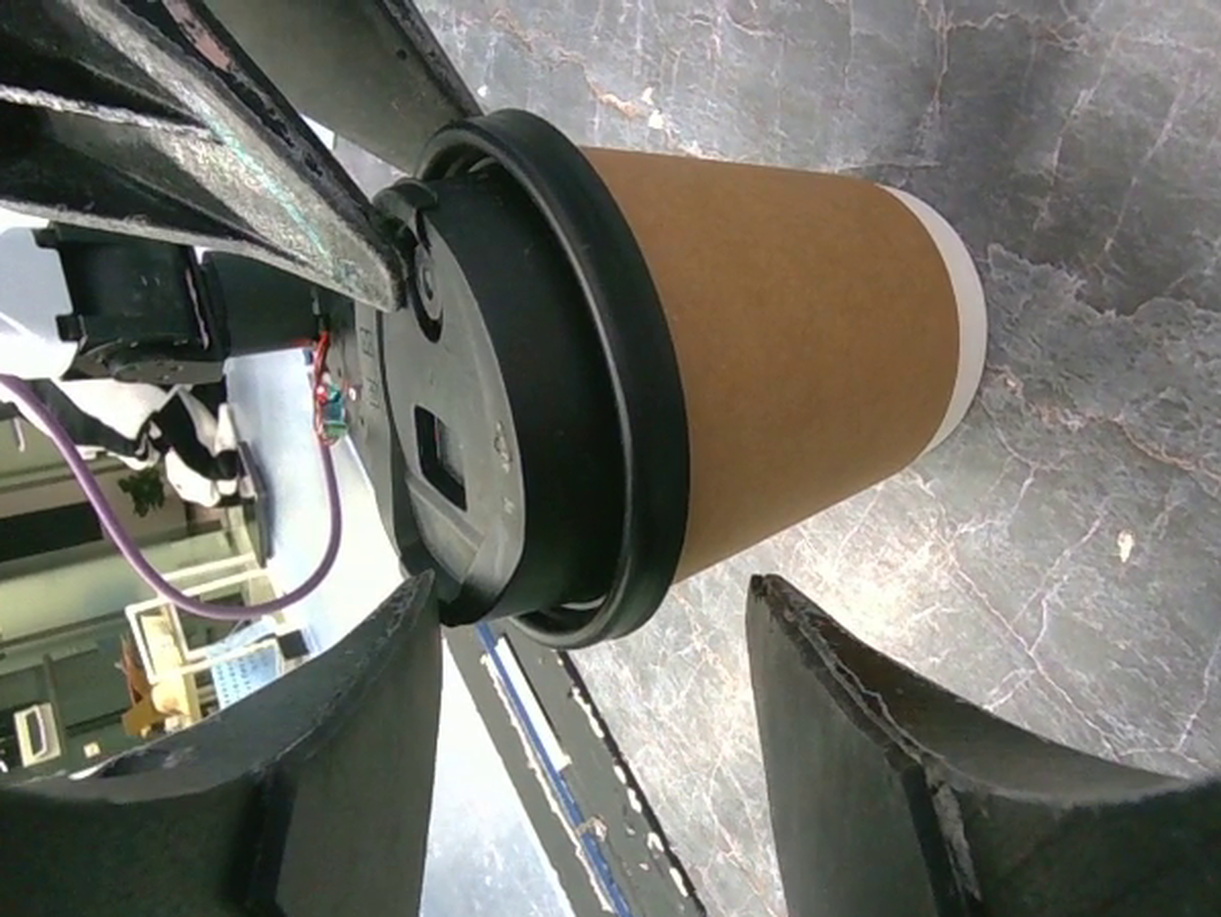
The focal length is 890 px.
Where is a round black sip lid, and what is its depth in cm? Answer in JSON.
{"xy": [527, 348], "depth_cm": 11.5}
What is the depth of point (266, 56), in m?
0.161
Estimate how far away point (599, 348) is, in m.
0.118
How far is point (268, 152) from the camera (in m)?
0.132
